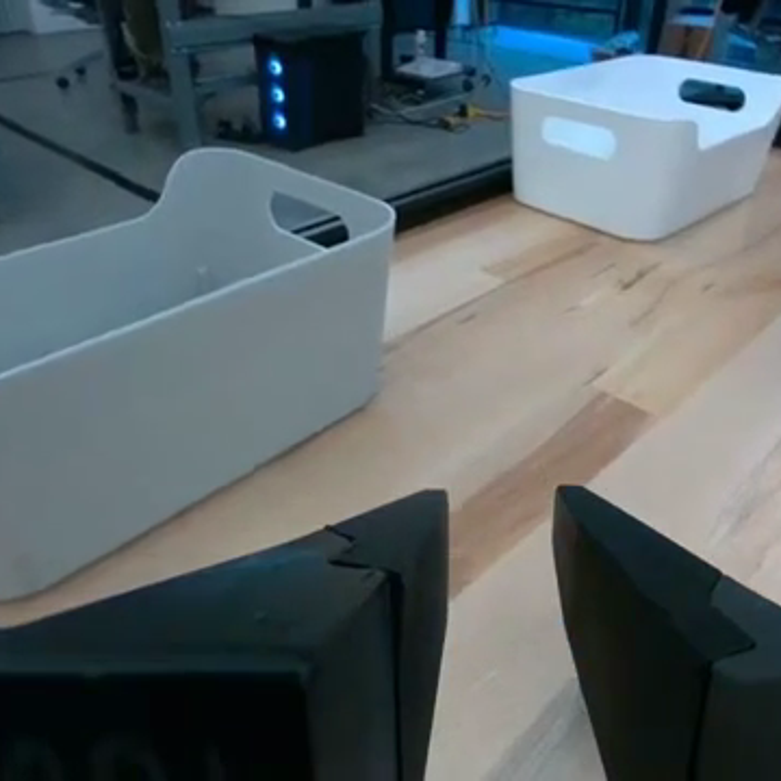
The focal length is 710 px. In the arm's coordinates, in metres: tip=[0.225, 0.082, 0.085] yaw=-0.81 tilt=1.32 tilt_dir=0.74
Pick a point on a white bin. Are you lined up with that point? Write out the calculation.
White bin: at (48, 389)
Spot straight below the gripper: below the picture
Offset right in the picture ≈ -0.112 m
Offset up in the picture ≈ 0.078 m
Picture right, in the arm's axes = (cos(yaw), sin(yaw)) = (cos(-0.81), sin(-0.81)) = (0.689, -0.724)
Picture up, in the arm's axes = (-sin(yaw), cos(yaw)) = (0.724, 0.689)
Move = offset right × picture right + offset up × picture up = -0.112 × (0.689, -0.724) + 0.078 × (0.724, 0.689) = (-0.021, 0.135) m
New position = tip + move = (0.225, 0.082) + (-0.021, 0.135) = (0.204, 0.217) m
Distance to move = √((-0.021)² + 0.135²) = 0.137 m
Lined up (within 0.02 m)? 0.137 ≥ 0.02, so no
